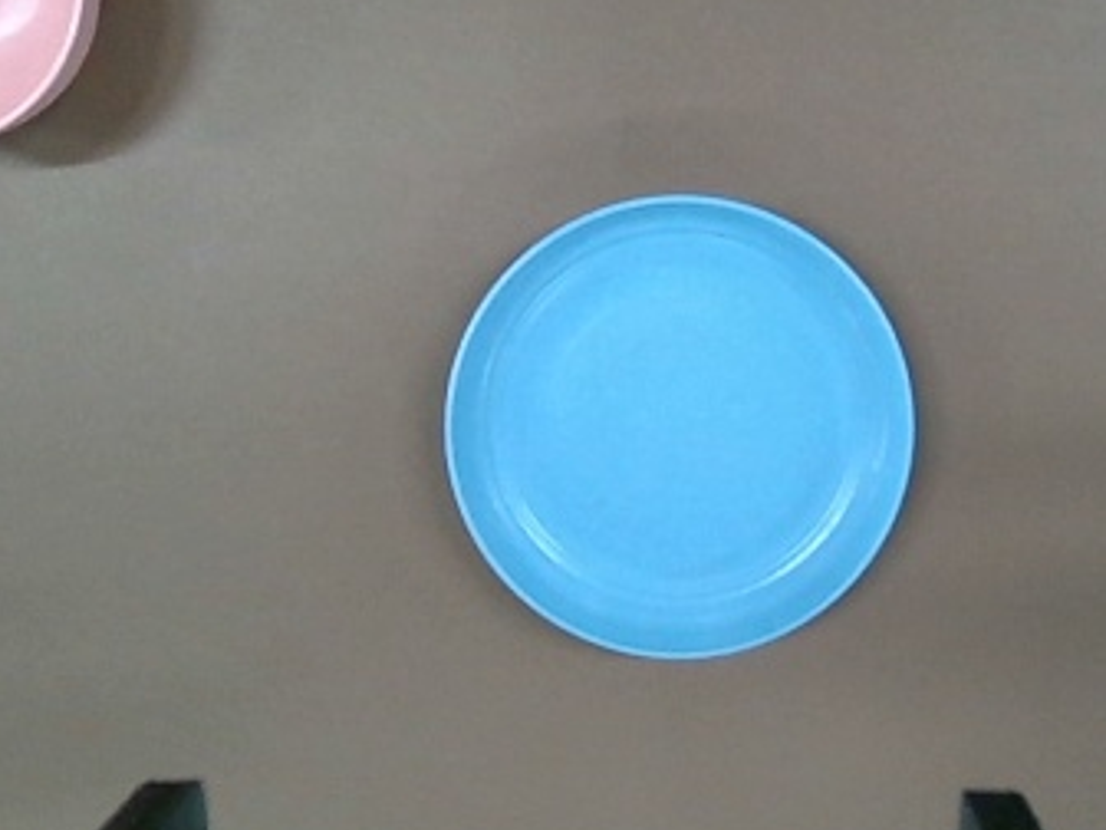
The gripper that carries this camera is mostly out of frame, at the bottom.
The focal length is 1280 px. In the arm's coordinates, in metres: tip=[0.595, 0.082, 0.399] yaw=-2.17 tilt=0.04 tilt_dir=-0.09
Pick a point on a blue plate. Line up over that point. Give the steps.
Blue plate: pixel (679, 426)
Spot straight below the gripper: (666, 424)
Error right in the picture ≈ 0.006 m
Error up in the picture ≈ 0.000 m
Picture right, in the arm's axes = (cos(yaw), sin(yaw)) = (cos(-2.17), sin(-2.17)) = (-0.564, -0.826)
Picture up, in the arm's axes = (-sin(yaw), cos(yaw)) = (0.826, -0.564)
Move = error right * picture right + error up * picture up = 0.006 * (-0.564, -0.826) + 0.000 * (0.826, -0.564) = (-0.003, -0.005) m
Target = tip + move = (0.595, 0.082) + (-0.003, -0.005) = (0.592, 0.077) m
Length of the move = sqrt((-0.003)^2 + (-0.005)^2) = 0.006 m
Lined up already (within 0.02 m)? 0.006 < 0.02, so yes
